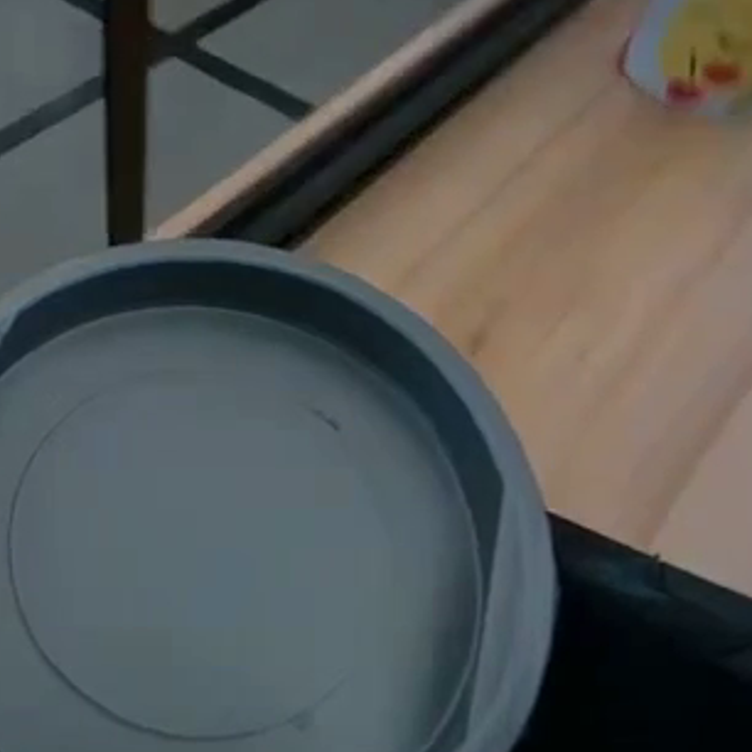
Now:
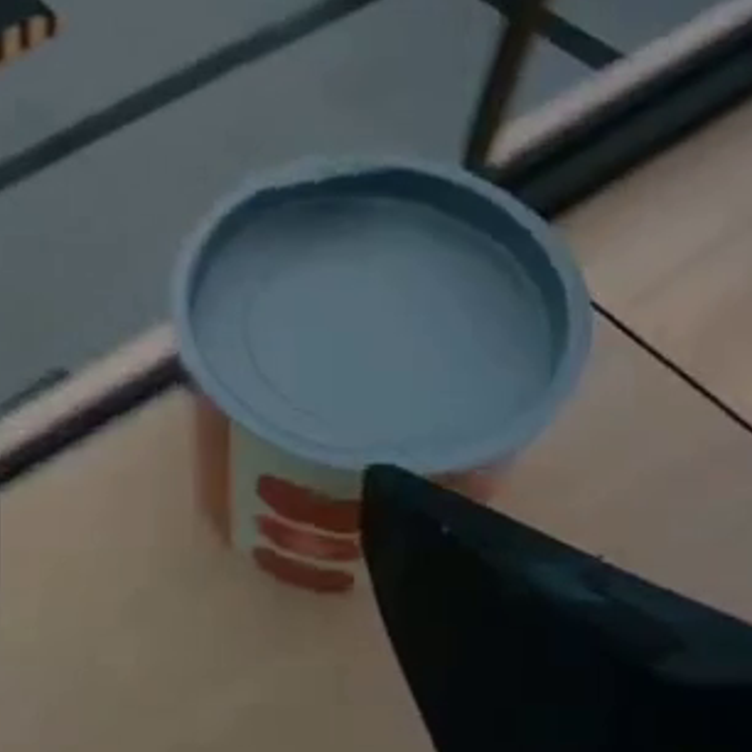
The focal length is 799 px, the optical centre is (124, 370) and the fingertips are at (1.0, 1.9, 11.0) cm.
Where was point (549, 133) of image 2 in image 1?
[252, 184]
